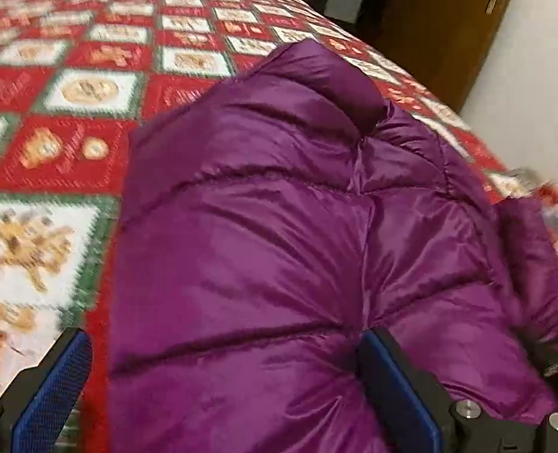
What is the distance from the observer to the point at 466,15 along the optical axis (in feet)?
5.79

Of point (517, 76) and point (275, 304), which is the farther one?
point (517, 76)

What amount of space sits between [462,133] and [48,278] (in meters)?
0.53

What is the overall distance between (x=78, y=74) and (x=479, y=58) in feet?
7.20

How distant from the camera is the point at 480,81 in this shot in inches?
74.54

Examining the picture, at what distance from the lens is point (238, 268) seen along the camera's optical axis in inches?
4.27

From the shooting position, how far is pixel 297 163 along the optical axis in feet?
0.45

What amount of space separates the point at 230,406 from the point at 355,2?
4.53 metres

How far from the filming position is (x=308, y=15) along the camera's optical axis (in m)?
0.79

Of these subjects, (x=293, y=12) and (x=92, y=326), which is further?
(x=293, y=12)

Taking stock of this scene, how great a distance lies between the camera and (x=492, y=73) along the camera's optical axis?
1792 millimetres

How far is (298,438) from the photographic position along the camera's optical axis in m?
0.08

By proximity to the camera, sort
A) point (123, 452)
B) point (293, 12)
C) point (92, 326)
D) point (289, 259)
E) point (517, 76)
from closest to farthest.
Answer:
1. point (123, 452)
2. point (289, 259)
3. point (92, 326)
4. point (293, 12)
5. point (517, 76)

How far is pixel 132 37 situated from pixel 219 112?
37.0 centimetres

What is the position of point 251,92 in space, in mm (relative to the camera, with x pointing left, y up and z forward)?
(11, 59, 153)

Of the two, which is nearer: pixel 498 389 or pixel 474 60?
pixel 498 389

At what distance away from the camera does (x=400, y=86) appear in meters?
0.54

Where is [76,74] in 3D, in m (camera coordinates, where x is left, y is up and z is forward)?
(0.195, 0.153, 0.302)

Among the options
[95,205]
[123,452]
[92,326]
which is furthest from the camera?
[95,205]

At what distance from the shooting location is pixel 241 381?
88mm

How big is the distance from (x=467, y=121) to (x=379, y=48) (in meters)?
0.97

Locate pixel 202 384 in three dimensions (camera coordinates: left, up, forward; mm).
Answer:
(19, -41, 88)

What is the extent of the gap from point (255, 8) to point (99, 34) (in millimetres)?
413
